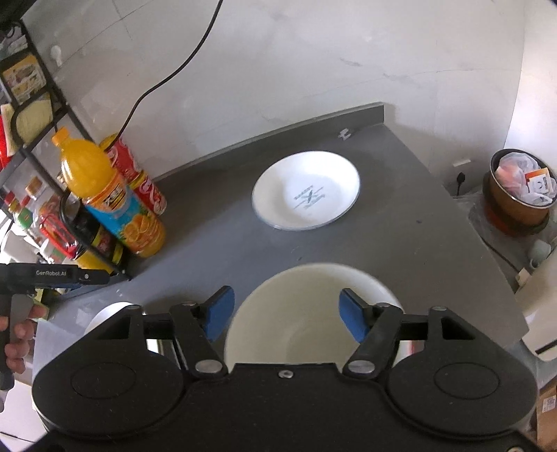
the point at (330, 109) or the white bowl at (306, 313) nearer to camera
The white bowl at (306, 313)

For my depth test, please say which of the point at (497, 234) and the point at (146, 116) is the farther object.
The point at (497, 234)

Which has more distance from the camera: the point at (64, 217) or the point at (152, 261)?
The point at (152, 261)

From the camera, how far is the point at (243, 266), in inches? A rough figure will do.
Approx. 15 inches

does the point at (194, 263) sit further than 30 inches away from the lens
Nope

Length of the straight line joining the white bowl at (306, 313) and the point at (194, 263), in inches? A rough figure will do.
Approx. 9 inches

